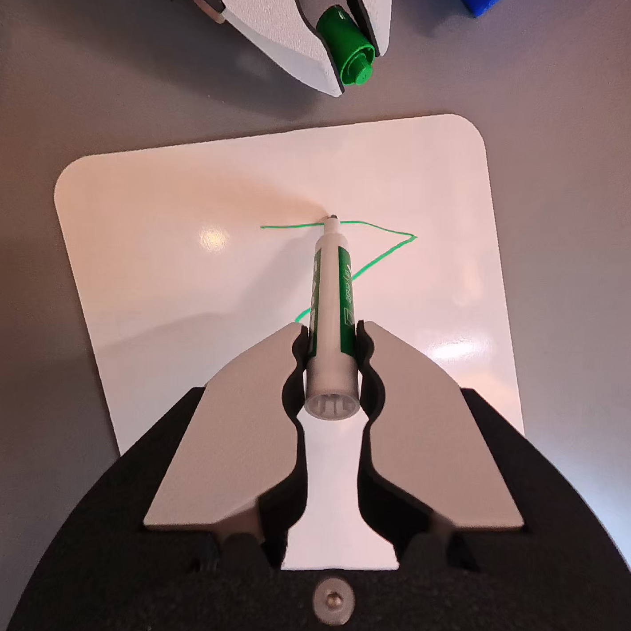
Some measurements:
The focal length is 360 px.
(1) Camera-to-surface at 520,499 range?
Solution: 62 millimetres
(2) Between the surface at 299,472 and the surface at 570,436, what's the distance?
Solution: 229 millimetres
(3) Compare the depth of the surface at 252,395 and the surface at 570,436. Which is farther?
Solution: the surface at 570,436
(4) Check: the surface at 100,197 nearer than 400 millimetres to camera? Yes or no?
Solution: yes
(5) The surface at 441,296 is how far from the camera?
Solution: 209 millimetres
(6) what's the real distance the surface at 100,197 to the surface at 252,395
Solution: 155 millimetres
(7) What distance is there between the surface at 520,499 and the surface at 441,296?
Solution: 158 millimetres
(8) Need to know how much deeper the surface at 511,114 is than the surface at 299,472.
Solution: 149 millimetres
